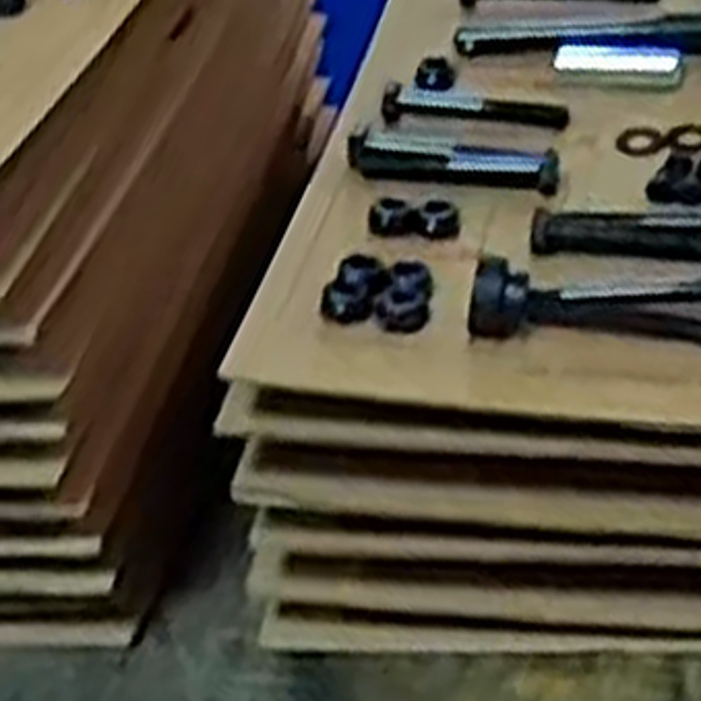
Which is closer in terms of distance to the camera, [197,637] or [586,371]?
[586,371]

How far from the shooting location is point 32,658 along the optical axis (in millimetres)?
619

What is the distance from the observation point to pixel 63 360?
1.739 ft

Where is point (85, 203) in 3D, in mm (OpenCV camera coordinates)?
(-89, -50, 567)

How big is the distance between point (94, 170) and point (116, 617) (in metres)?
0.162

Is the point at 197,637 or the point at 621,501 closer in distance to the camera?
the point at 621,501

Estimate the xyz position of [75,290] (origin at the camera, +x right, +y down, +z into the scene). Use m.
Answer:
(-0.089, -0.020, 0.550)

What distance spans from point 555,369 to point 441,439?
0.043 m

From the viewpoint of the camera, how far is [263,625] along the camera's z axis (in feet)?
1.999

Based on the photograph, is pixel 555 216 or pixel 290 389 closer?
pixel 290 389

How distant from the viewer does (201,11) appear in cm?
66.5

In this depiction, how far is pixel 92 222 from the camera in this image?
56.9 centimetres

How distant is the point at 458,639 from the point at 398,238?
5.54 inches

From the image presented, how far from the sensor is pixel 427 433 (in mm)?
535

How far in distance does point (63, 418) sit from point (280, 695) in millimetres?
128

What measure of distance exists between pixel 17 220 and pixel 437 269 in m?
0.140

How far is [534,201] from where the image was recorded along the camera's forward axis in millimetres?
601

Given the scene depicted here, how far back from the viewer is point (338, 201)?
0.617 metres

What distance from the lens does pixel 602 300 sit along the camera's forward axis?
551mm

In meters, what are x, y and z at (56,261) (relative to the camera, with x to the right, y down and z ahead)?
(-0.094, -0.029, 0.543)

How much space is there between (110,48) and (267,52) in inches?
5.54
